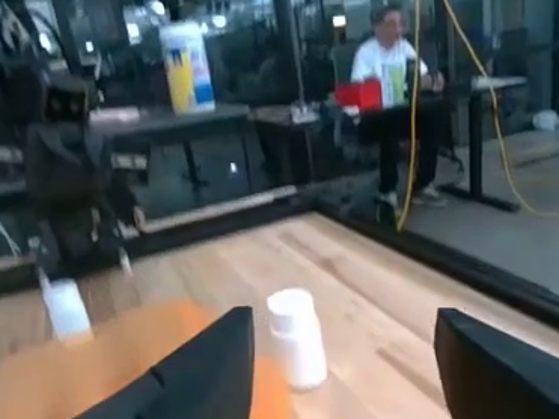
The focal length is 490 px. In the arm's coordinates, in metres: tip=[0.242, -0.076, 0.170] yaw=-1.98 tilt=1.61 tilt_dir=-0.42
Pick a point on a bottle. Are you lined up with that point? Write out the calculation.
Bottle: pixel (297, 336)
Going straight down, the gripper lands: below the image
Gap right in the image ~ -0.038 m
Gap up in the image ~ 0.234 m
Image right, in the arm's axes = (cos(yaw), sin(yaw)) = (cos(-1.98), sin(-1.98)) = (-0.398, -0.917)
Image up, in the arm's axes = (-sin(yaw), cos(yaw)) = (0.917, -0.398)
Move = gap right * image right + gap up * image up = -0.038 * (-0.398, -0.917) + 0.234 * (0.917, -0.398) = (0.230, -0.058) m
New position = tip + move = (0.242, -0.076) + (0.230, -0.058) = (0.472, -0.134) m
Length of the move = sqrt(0.230**2 + (-0.058)**2) = 0.237 m
Lined up (within 0.02 m)? 0.237 >= 0.02, so no
